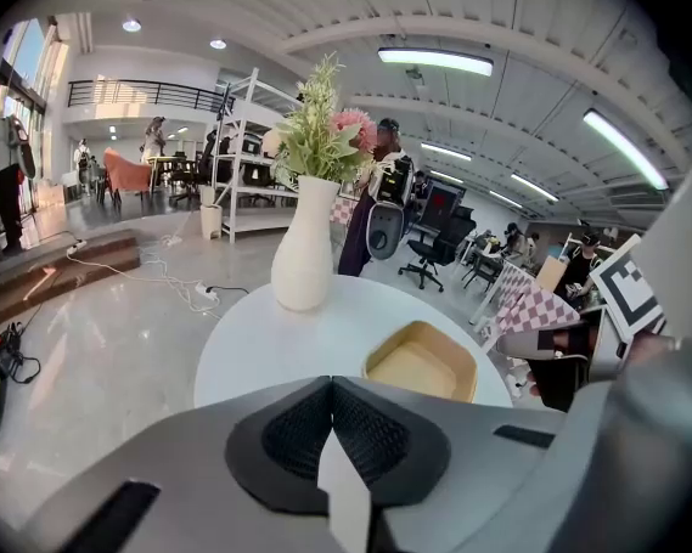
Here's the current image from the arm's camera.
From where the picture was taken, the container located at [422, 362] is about 9.4 in away.
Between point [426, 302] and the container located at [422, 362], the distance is 76.4 in.
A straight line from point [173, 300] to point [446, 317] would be 58.6 in long.
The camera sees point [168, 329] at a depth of 28.9 in.
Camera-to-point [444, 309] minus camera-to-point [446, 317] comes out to 61.6 in.
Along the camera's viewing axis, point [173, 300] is 36.1 in out.
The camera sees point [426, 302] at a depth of 78.7 in.
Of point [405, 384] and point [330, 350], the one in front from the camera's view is point [405, 384].
